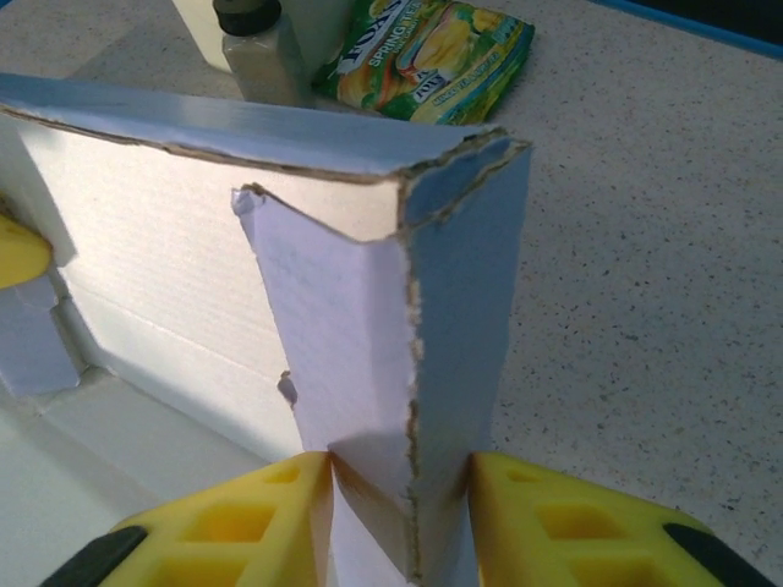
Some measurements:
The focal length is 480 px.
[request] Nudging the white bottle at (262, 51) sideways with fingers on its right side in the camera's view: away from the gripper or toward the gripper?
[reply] away from the gripper
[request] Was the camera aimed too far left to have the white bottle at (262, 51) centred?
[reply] no
